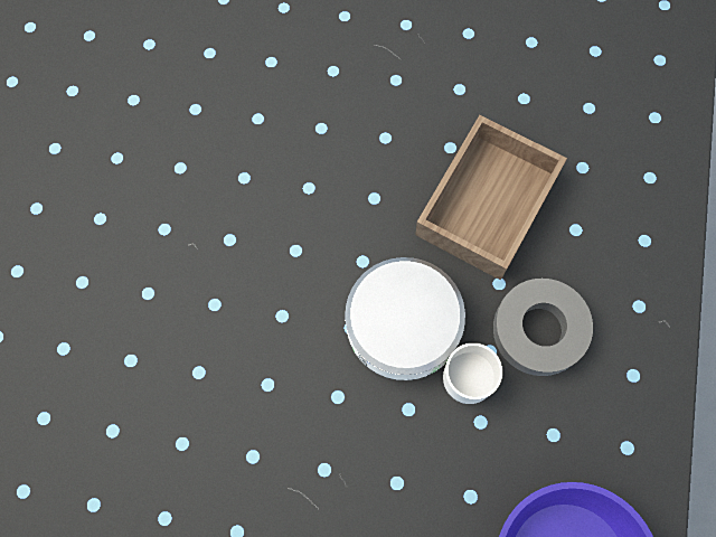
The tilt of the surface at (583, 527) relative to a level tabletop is 0°.
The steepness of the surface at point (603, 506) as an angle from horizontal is 68°.
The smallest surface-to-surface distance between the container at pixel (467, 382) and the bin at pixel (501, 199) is 2 inches.
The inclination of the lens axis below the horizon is 74°.
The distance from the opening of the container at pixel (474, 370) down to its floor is 1 inch.
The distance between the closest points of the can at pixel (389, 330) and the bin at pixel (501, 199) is 1 inch.
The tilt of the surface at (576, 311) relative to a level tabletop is 0°.
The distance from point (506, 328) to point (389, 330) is 3 inches.
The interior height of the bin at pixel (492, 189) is 1 inch.
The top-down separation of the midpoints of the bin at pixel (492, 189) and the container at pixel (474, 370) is 5 inches.
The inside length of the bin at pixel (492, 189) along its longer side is 4 inches.
